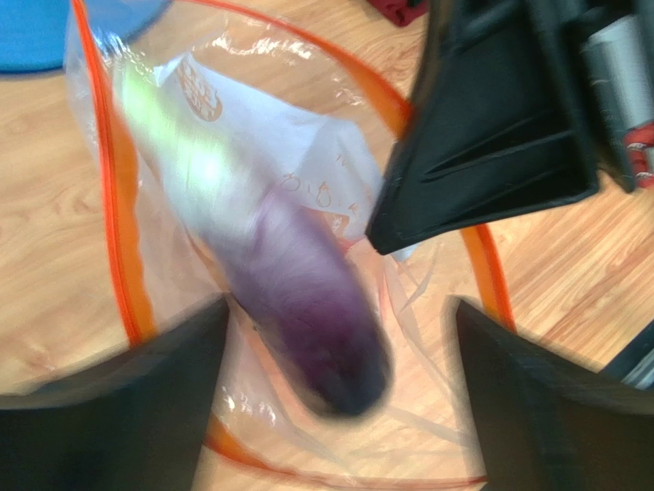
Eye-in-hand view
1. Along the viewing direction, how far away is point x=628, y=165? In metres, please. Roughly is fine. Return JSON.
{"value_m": 0.12}
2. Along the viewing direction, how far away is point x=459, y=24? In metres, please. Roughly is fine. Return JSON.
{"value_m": 0.11}
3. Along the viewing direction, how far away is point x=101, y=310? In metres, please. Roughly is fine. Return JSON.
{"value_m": 0.32}
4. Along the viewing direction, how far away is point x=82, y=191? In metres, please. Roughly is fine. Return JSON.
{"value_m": 0.33}
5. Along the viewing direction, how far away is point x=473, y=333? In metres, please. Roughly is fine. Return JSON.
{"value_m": 0.11}
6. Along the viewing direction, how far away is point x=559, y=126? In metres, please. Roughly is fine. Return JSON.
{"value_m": 0.13}
